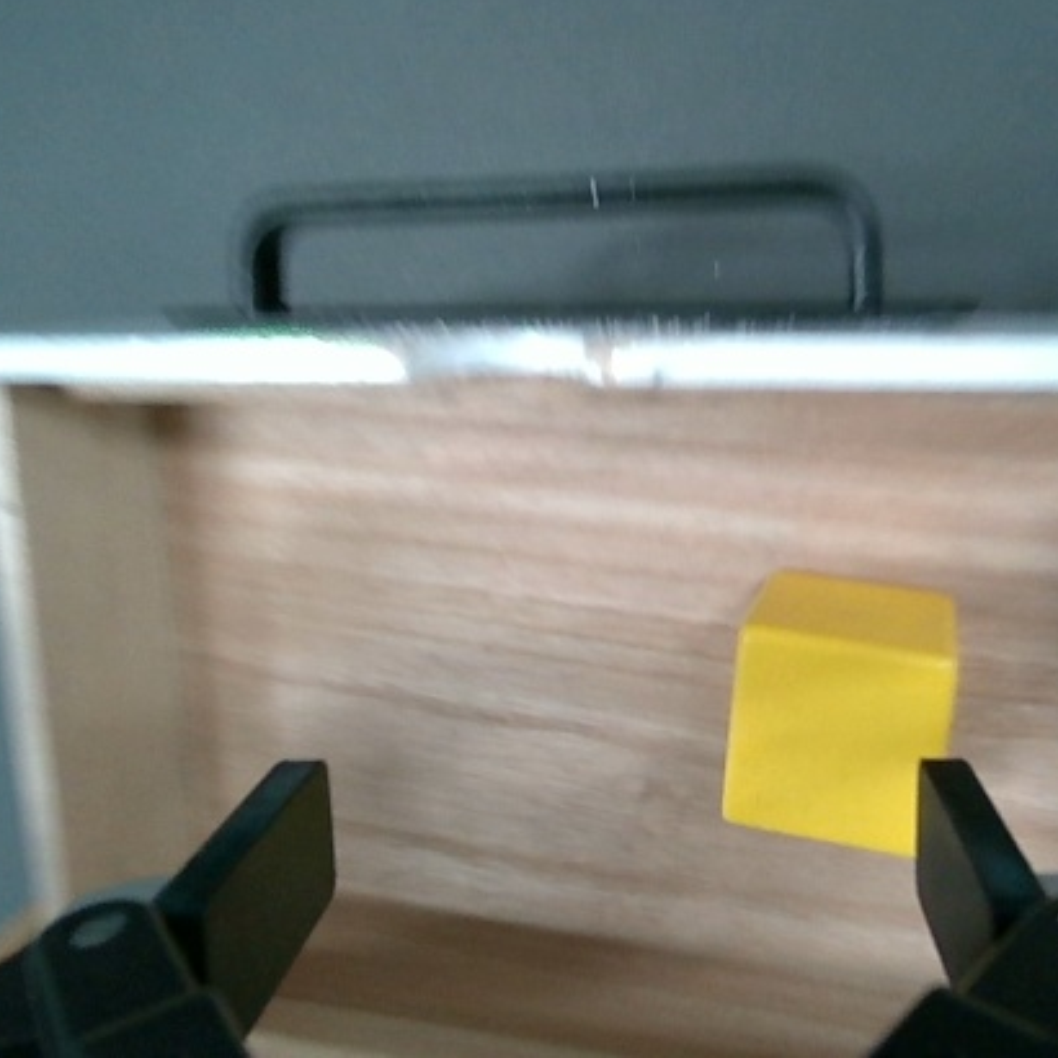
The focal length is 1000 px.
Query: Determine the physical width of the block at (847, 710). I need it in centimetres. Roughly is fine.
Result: 5cm.
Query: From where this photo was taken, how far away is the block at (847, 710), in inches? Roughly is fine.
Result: 8in.
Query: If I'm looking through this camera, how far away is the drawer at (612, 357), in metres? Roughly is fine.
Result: 0.20m.
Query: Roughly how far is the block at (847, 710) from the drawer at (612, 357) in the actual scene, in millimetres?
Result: 87mm.
